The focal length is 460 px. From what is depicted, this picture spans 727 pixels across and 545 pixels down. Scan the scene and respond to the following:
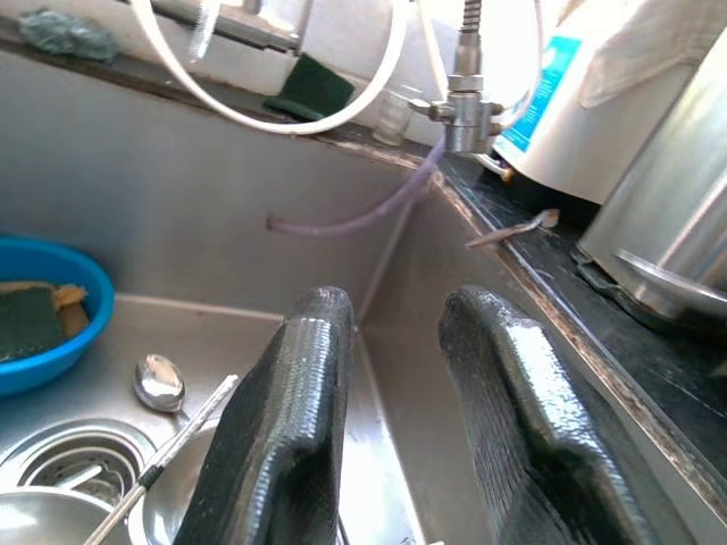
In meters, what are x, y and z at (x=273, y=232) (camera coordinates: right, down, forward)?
(-0.096, -0.040, 0.474)

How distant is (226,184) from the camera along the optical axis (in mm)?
437

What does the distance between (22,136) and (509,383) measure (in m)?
0.46

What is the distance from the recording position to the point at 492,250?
1.131 ft

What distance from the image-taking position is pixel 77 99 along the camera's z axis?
372mm

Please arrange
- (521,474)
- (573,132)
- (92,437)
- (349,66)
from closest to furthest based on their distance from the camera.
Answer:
(521,474)
(92,437)
(573,132)
(349,66)

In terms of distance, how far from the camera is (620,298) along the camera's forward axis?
0.31 meters

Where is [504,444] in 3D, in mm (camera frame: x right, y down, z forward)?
(20, 25, 65)

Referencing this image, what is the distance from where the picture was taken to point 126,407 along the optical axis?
382mm

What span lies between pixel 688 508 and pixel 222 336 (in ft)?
1.35

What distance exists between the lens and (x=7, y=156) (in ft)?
1.26

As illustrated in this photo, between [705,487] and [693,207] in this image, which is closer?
[705,487]

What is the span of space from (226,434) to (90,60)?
0.41 metres

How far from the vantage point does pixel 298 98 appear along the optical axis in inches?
17.68

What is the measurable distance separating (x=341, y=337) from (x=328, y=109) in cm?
41.3

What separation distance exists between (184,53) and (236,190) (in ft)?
0.41

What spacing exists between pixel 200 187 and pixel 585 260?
1.133 ft

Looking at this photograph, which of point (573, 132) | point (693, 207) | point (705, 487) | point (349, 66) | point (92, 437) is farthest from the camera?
point (349, 66)

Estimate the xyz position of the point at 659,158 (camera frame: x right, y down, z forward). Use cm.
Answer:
(20.1, -7.6, 30.6)

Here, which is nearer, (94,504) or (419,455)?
(94,504)

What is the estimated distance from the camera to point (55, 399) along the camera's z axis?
1.207 feet

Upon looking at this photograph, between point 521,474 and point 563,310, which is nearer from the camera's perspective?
point 521,474

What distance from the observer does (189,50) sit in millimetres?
374
